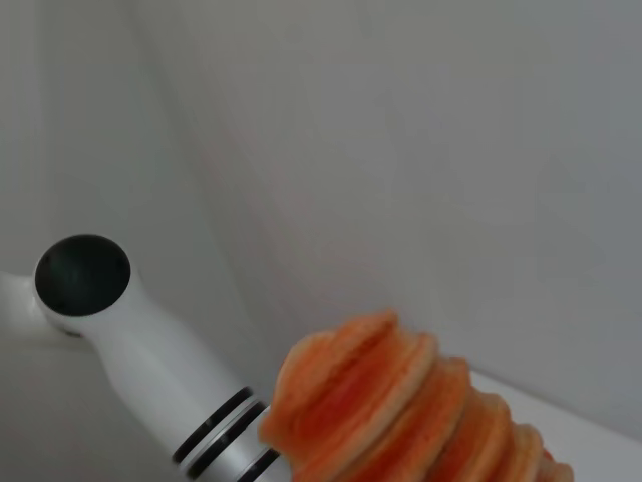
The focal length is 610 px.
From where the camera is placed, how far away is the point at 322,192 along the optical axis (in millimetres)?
900

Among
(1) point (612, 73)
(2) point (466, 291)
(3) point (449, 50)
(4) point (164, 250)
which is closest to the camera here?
(1) point (612, 73)

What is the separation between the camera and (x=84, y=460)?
132.3cm

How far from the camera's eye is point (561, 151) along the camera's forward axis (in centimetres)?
47.7

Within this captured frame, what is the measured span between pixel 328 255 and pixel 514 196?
470mm

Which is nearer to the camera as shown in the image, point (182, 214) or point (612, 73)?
point (612, 73)

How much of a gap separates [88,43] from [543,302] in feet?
2.976

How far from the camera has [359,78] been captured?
0.685m

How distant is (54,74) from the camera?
1.068 meters

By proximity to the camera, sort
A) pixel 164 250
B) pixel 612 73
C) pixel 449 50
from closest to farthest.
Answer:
pixel 612 73, pixel 449 50, pixel 164 250

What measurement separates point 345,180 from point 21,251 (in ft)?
2.092

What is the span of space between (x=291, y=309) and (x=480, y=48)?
805mm

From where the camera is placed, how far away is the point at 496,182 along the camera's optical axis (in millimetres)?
564

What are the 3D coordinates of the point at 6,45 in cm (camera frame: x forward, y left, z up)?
(102.4, 53.7, 32.9)

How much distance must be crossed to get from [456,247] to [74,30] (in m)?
0.807

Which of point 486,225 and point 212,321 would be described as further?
point 212,321

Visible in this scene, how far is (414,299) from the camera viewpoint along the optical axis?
809 millimetres

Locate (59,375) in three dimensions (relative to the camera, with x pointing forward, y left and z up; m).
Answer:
(1.268, 0.554, -0.274)

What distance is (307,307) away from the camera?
46.13 inches

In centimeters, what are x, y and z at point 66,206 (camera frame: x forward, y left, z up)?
(111.6, 47.5, 6.6)

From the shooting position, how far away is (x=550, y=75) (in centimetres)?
45.4

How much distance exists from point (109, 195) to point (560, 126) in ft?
2.948

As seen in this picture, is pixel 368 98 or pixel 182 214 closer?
pixel 368 98
